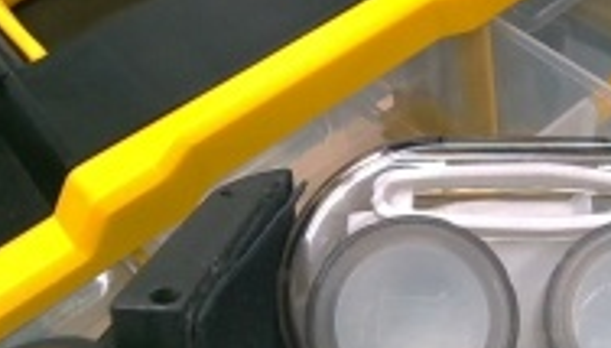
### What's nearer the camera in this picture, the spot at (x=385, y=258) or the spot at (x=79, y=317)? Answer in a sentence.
The spot at (x=385, y=258) is nearer the lens.

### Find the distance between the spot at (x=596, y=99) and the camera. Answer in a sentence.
It's roughly 18.5 centimetres from the lens.

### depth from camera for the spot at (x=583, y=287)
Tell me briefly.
Close to 7.2 centimetres.

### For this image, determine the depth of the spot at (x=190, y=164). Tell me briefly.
Close to 17.3 centimetres.

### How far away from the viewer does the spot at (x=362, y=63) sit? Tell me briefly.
Close to 18.8 centimetres.

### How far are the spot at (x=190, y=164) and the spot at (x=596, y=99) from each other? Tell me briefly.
Just about 10.8 centimetres.

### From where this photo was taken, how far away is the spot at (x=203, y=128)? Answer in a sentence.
It's roughly 17.4 centimetres from the lens.

